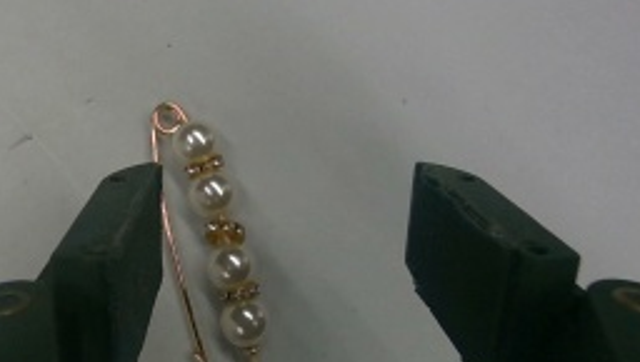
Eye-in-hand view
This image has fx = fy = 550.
Tell me which of point (613, 240) and point (23, 136) sits nearer to the lens. point (23, 136)
I want to know how far point (618, 56) is from the camera. Report lengths in m. 0.179 m
Estimate the distance between the camera and point (353, 33). Report lengths in m. 0.153 m
Between point (281, 208) and point (558, 51), what's closest to the camera? point (281, 208)
Camera distance of point (543, 68) (m)? 0.170 m
What's the length of the vector from point (618, 56) to point (353, 33) (m)? 0.085 m
